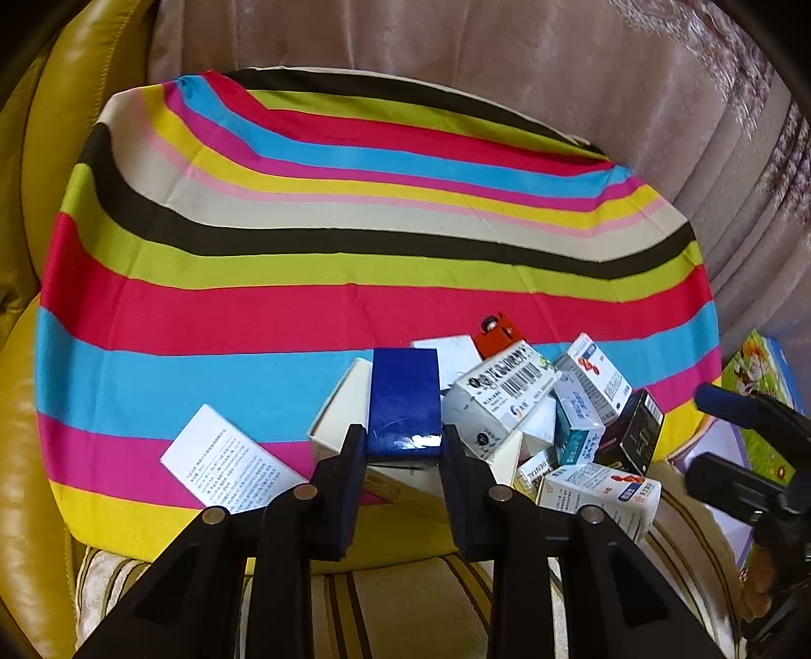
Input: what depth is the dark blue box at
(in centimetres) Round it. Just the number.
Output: 12
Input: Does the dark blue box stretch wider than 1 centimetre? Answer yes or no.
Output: Yes
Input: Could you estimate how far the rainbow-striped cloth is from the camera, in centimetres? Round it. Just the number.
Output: 27
